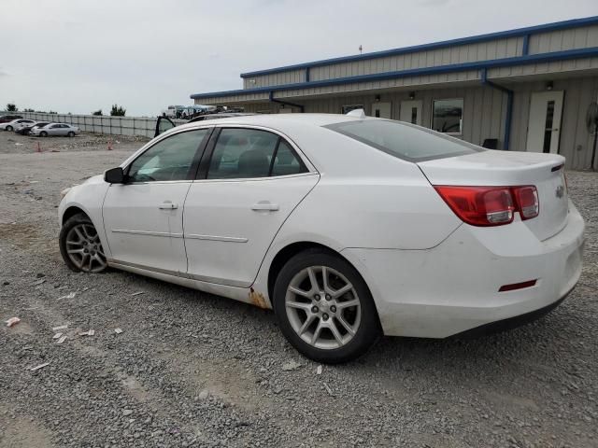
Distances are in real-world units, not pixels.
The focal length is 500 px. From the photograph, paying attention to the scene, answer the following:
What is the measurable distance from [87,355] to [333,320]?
1.68 meters

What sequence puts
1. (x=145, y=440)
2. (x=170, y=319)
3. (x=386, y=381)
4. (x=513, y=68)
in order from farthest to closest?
(x=513, y=68)
(x=170, y=319)
(x=386, y=381)
(x=145, y=440)

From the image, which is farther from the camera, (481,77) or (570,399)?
(481,77)

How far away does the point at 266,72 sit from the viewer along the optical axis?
26.3m

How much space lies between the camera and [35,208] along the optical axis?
933cm

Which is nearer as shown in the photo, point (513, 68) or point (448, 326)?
point (448, 326)

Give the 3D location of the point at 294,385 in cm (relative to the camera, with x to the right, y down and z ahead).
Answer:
(-2, 95, 297)

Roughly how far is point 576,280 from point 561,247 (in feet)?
1.36

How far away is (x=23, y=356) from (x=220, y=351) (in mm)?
1312

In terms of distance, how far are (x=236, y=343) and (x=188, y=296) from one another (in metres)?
1.06

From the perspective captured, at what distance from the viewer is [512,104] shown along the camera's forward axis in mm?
15375

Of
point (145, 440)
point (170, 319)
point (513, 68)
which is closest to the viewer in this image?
point (145, 440)

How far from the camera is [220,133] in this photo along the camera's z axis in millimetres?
3896

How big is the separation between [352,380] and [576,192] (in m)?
7.98

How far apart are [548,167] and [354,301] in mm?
1350

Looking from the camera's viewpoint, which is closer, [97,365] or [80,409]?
[80,409]

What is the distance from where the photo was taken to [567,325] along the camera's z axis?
11.8 feet

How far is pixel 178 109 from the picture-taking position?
47.2 m

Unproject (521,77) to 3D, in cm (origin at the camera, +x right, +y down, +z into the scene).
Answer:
(613, -405, 1382)

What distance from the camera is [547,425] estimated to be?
8.25ft

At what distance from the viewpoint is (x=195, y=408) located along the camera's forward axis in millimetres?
2756

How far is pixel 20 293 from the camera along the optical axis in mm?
4617

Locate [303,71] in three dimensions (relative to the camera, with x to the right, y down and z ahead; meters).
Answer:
(0.20, -7.31, 24.03)
